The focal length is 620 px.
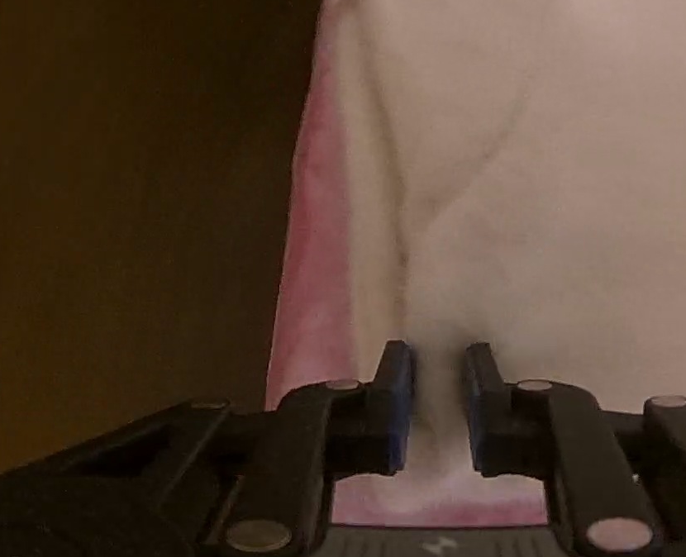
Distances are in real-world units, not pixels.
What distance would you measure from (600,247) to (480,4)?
128 mm

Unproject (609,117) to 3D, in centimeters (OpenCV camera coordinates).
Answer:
(11.0, -6.6, 23.1)

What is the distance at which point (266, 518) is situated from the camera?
0.069m

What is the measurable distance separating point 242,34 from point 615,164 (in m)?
1.009

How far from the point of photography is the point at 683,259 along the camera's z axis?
7.94 inches

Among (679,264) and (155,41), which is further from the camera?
(155,41)

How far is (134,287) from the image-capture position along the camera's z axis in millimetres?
896

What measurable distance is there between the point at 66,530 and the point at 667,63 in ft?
0.963

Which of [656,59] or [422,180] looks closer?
[422,180]

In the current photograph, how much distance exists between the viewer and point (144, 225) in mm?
934

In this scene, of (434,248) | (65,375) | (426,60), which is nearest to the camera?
(434,248)

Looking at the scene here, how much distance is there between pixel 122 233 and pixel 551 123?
823mm

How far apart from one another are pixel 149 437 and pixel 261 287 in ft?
2.691

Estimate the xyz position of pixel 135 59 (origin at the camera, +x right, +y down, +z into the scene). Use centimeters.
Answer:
(-40.0, -39.4, 105.9)

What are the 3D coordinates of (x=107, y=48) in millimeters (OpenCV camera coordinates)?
(-467, -424, 1068)

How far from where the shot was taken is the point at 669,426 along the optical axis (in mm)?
80

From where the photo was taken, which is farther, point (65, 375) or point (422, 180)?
point (65, 375)

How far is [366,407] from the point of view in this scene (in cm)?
10.8

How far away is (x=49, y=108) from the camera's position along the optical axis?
1008 millimetres

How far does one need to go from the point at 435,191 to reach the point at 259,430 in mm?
126

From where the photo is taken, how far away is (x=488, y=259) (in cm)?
19.1

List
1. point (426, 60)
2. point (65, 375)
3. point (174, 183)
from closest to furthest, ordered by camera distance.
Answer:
point (426, 60) → point (65, 375) → point (174, 183)

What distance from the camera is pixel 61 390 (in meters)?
0.829
